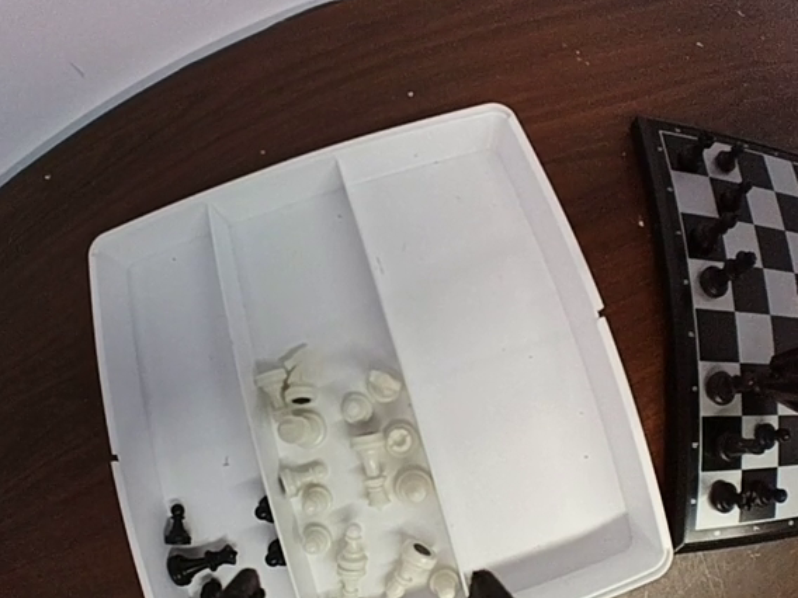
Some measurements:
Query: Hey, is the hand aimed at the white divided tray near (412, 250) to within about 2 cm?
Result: no
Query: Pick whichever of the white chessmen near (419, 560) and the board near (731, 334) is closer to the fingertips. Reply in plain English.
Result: Looks like the white chessmen.
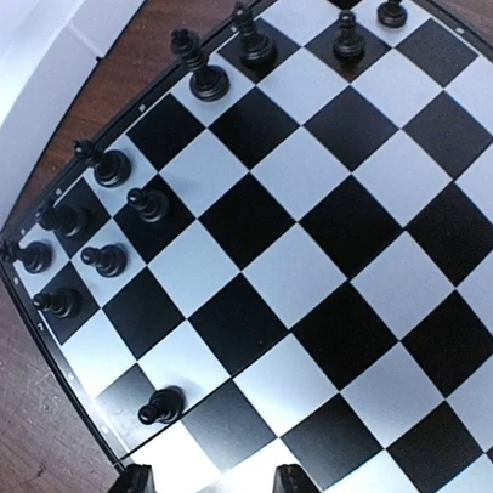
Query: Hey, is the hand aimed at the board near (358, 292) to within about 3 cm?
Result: no
